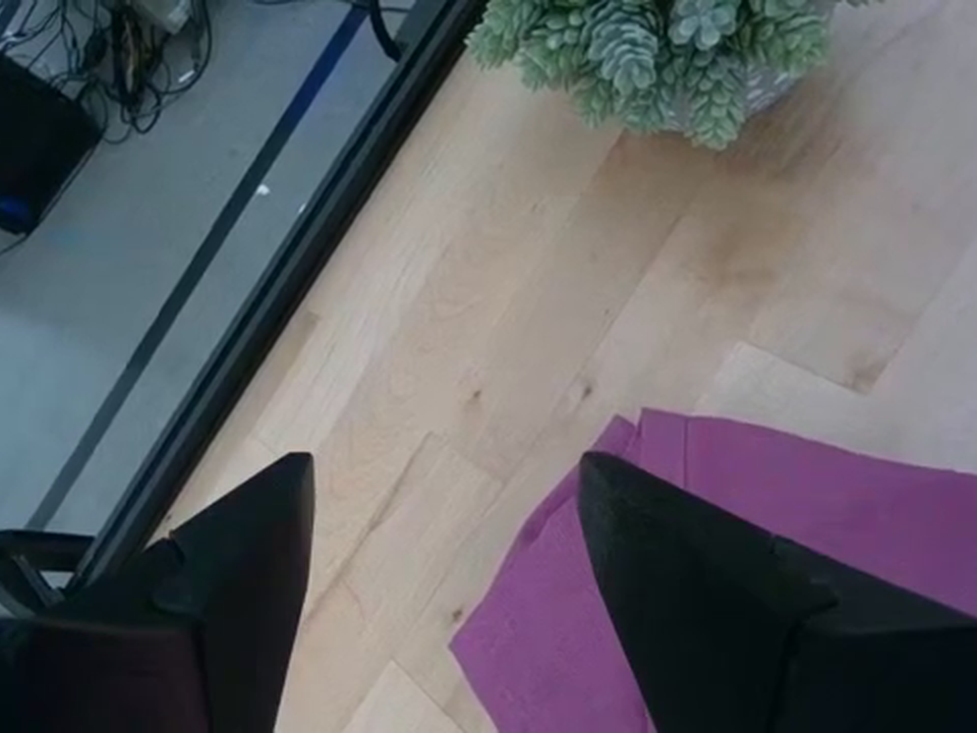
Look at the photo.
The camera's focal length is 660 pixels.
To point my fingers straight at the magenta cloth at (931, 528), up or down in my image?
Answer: down
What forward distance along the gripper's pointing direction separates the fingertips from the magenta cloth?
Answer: 6.5 centimetres
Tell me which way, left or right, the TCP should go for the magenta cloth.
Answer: right
